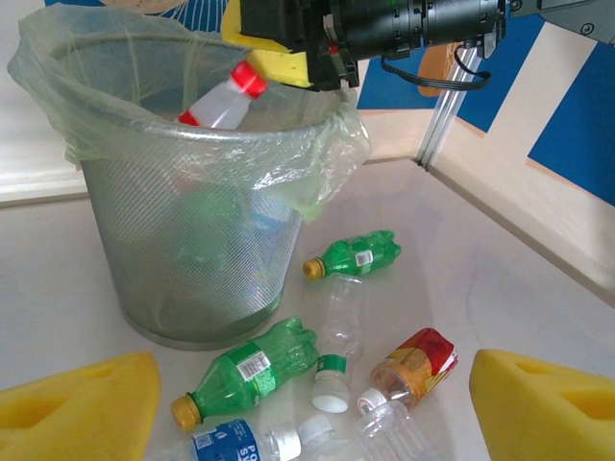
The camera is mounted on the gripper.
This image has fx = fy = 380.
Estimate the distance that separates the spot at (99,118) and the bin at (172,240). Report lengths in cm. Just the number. 11.2
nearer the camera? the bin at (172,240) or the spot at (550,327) bin at (172,240)
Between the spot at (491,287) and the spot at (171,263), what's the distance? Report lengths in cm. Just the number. 52.6
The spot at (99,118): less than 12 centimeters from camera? No.
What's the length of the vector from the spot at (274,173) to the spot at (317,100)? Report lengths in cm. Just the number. 15.6
